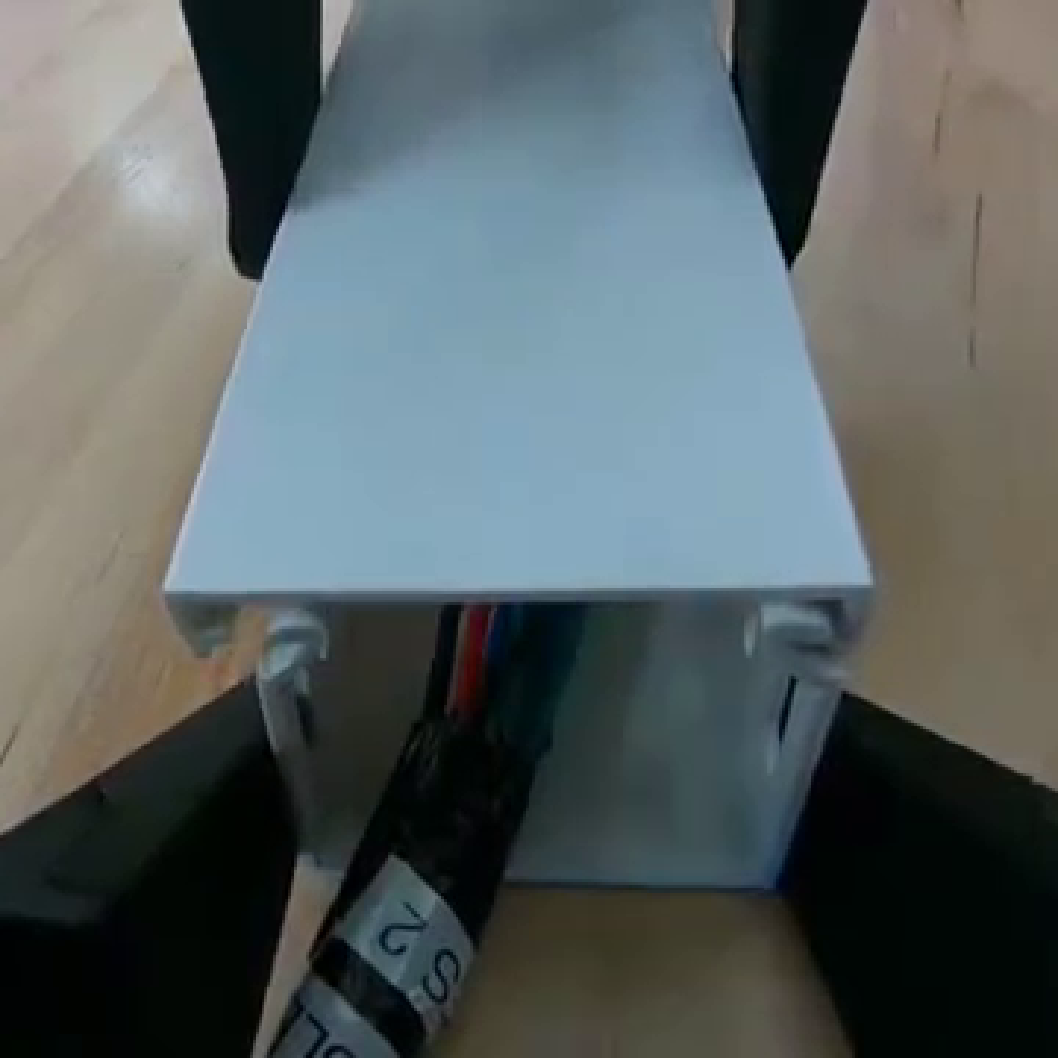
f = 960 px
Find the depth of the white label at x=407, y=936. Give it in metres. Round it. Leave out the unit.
0.09
